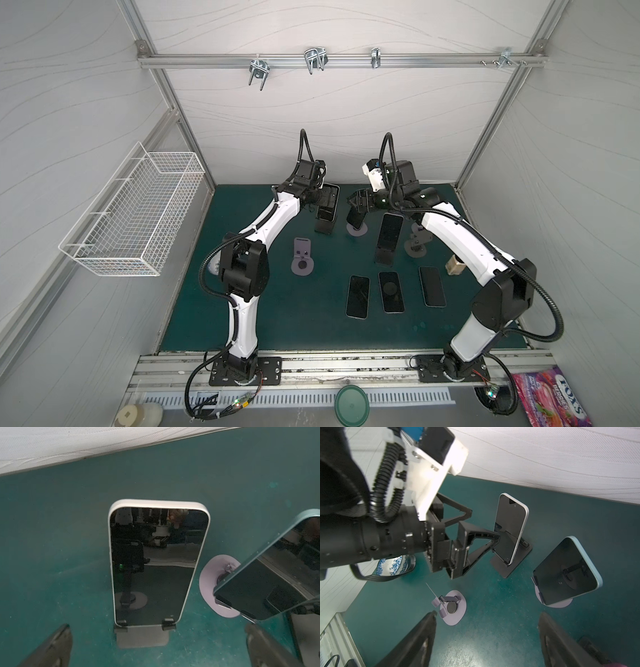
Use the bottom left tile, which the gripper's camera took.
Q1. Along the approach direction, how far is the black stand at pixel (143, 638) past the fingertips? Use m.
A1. 0.103 metres

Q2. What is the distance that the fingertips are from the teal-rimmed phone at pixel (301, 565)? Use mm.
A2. 146 millimetres

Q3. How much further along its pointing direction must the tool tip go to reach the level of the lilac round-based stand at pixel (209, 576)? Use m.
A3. 0.169 metres

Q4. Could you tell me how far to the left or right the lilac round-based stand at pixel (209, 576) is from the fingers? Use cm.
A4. right 8.2 centimetres

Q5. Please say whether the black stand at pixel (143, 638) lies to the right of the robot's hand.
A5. no

